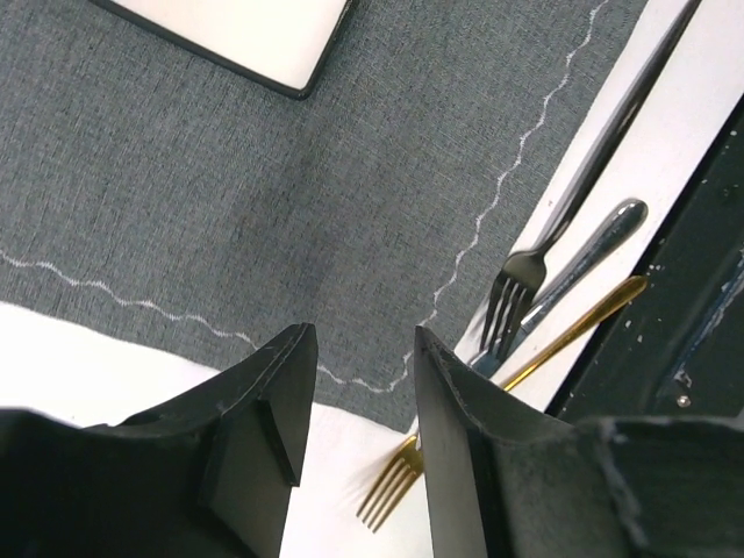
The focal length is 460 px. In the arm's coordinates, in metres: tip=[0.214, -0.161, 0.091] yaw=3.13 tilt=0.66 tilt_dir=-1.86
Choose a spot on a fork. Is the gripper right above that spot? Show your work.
Fork: at (515, 287)
Where the gripper would land: (336, 275)
Gap right in the image ≈ 0.097 m
Gap up in the image ≈ -0.012 m
Image right, in the arm's axes = (cos(yaw), sin(yaw)) = (cos(3.13), sin(3.13)) = (-1.000, 0.012)
Image up, in the arm's axes = (-sin(yaw), cos(yaw)) = (-0.012, -1.000)
Move = gap right × image right + gap up × image up = 0.097 × (-1.000, 0.012) + (-0.012) × (-0.012, -1.000) = (-0.097, 0.013) m
Target = tip + move = (0.214, -0.161) + (-0.097, 0.013) = (0.117, -0.148) m
Length of the move = √((-0.097)² + 0.013²) = 0.098 m
Lined up (within 0.02 m)? 0.098 ≥ 0.02, so no
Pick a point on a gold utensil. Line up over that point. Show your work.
Gold utensil: at (403, 467)
Where the gripper would land: (336, 275)
Gap right in the image ≈ 0.036 m
Gap up in the image ≈ -0.116 m
Image right, in the arm's axes = (cos(yaw), sin(yaw)) = (cos(3.13), sin(3.13)) = (-1.000, 0.012)
Image up, in the arm's axes = (-sin(yaw), cos(yaw)) = (-0.012, -1.000)
Move = gap right × image right + gap up × image up = 0.036 × (-1.000, 0.012) + (-0.116) × (-0.012, -1.000) = (-0.035, 0.116) m
Target = tip + move = (0.214, -0.161) + (-0.035, 0.116) = (0.179, -0.045) m
Length of the move = √((-0.035)² + 0.116²) = 0.121 m
Lined up to begin with (within 0.02 m)? 0.121 ≥ 0.02, so no
